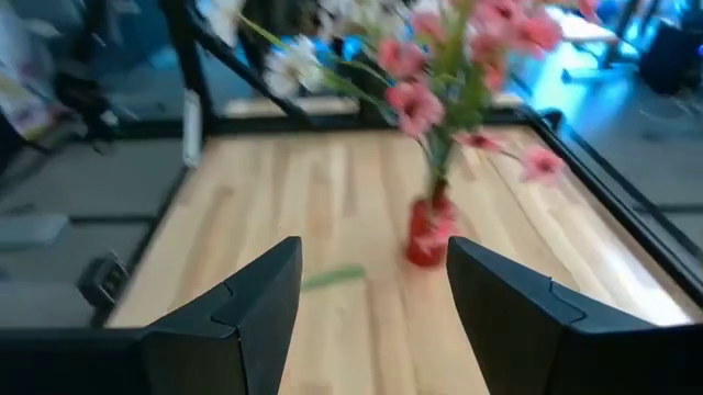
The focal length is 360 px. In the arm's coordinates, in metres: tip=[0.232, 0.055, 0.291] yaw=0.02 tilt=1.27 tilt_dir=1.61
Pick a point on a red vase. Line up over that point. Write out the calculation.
Red vase: at (425, 254)
Where the gripper would land: below the image
Error right in the image ~ 0.077 m
Error up in the image ~ 0.259 m
Image right, in the arm's axes = (cos(yaw), sin(yaw)) = (cos(0.02), sin(0.02)) = (1.000, 0.020)
Image up, in the arm's axes = (-sin(yaw), cos(yaw)) = (-0.020, 1.000)
Move = error right * image right + error up * image up = 0.077 * (1.000, 0.020) + 0.259 * (-0.020, 1.000) = (0.072, 0.261) m
Target = tip + move = (0.232, 0.055) + (0.072, 0.261) = (0.304, 0.316) m
Length of the move = sqrt(0.072**2 + 0.261**2) = 0.271 m
Lined up before the move (within 0.02 m)? 0.271 >= 0.02, so no
